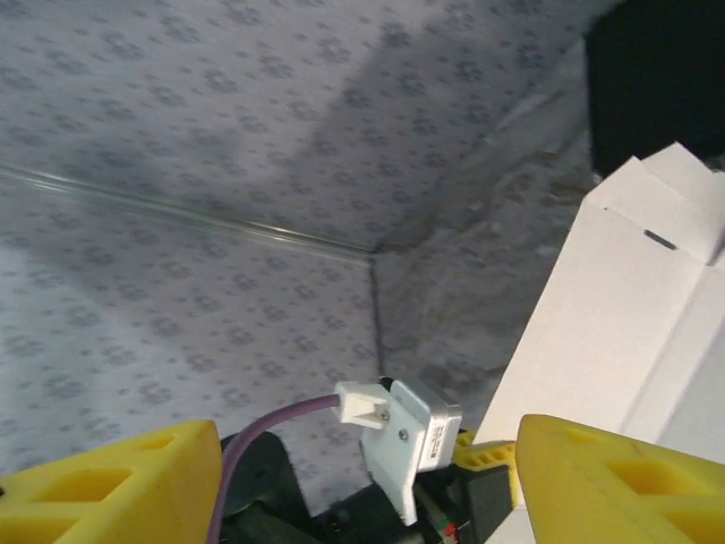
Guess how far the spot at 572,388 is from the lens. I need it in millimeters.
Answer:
I'd say 326 millimeters.
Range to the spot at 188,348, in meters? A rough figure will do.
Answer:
Looks like 0.78 meters.
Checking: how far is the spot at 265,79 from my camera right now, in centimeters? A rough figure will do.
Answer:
It's 65 centimeters away.
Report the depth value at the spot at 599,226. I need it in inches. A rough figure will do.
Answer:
11 inches, roughly.
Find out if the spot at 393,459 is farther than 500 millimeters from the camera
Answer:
no
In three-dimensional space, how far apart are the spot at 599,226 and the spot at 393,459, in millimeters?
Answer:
Straight line: 199 millimeters.
